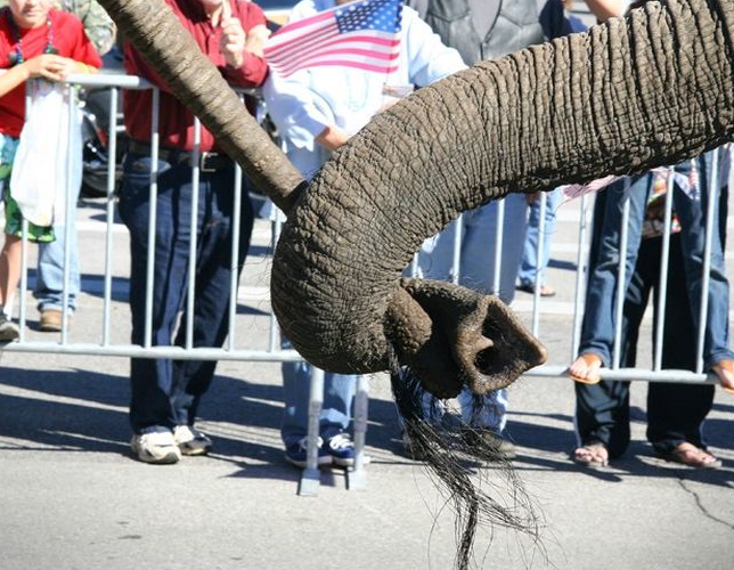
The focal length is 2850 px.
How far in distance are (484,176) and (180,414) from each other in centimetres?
760

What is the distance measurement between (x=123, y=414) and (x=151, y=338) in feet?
5.19

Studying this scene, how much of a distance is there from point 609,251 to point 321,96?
5.08 feet

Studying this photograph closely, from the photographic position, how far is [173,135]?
11.6 m

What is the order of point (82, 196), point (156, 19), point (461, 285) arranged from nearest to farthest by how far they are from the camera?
point (156, 19) < point (461, 285) < point (82, 196)

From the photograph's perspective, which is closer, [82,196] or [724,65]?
[724,65]

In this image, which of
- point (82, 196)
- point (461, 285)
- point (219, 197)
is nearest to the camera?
point (461, 285)

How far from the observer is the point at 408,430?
558 cm

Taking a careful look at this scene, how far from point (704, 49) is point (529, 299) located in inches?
561

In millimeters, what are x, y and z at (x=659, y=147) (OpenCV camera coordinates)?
(487, -229, 4742)

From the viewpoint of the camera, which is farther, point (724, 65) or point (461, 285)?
point (461, 285)

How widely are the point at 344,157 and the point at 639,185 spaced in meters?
7.51

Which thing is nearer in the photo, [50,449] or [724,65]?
[724,65]

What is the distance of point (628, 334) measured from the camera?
12.5 meters

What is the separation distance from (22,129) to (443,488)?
7.91 ft

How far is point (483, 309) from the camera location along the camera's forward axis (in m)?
4.91

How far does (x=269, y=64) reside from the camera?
37.4 feet

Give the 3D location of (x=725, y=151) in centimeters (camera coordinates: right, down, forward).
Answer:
(146, -55, 1160)

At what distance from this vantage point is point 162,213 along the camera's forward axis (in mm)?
11782

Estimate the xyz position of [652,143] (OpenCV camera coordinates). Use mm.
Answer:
(474, -236, 4728)

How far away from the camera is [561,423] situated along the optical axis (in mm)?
13710

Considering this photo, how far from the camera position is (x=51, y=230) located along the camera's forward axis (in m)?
12.4

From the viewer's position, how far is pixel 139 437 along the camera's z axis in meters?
11.9
